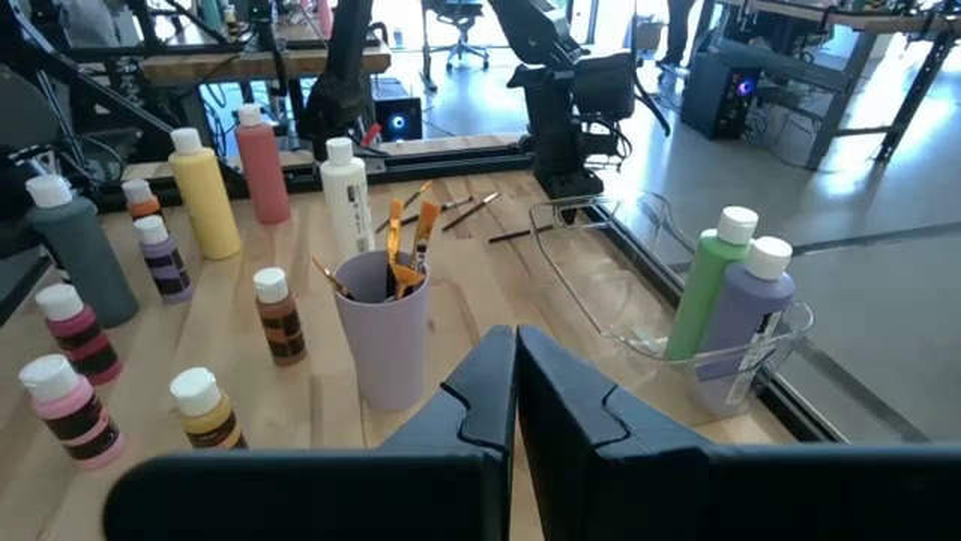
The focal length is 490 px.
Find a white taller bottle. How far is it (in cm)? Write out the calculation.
Location: (341, 170)
Endpoints: (327, 201), (367, 194)
Span in the image = sqrt((367 - 327)^2 + (201 - 194)^2) = 41 px
Physical span: about 4.5 cm
Depth = focal length * physical span / span in the image = 490 * 4.5 / 41 = 53.8 cm
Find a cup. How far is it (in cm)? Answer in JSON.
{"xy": [385, 325], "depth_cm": 37.8}
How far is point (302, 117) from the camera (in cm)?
74.5
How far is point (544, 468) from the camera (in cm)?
8.2
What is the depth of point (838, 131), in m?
2.793
